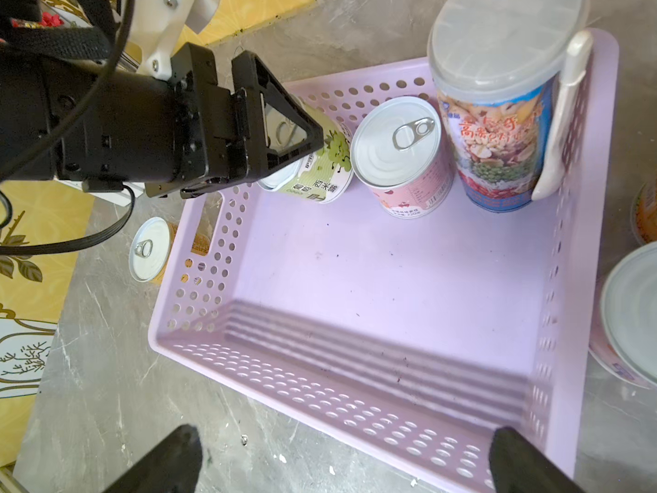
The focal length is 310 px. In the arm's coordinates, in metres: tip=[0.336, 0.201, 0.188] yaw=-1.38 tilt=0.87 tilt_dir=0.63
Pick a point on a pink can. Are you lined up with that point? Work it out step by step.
Pink can: at (399, 158)
Where the gripper would land if lowered straight down: (442, 397)
Offset right in the image ~ -0.007 m
Offset up in the image ~ 0.168 m
Image right, in the arm's axes = (cos(yaw), sin(yaw)) = (cos(-1.38), sin(-1.38)) = (0.190, -0.982)
Image up, in the arm's axes = (-sin(yaw), cos(yaw)) = (0.982, 0.190)
Move = offset right * image right + offset up * image up = -0.007 * (0.190, -0.982) + 0.168 * (0.982, 0.190) = (0.164, 0.039) m
Target = tip + move = (0.336, 0.201) + (0.164, 0.039) = (0.500, 0.240) m
Distance to move = sqrt(0.164**2 + 0.039**2) = 0.169 m
Lined up (within 0.02 m)? 0.169 >= 0.02, so no
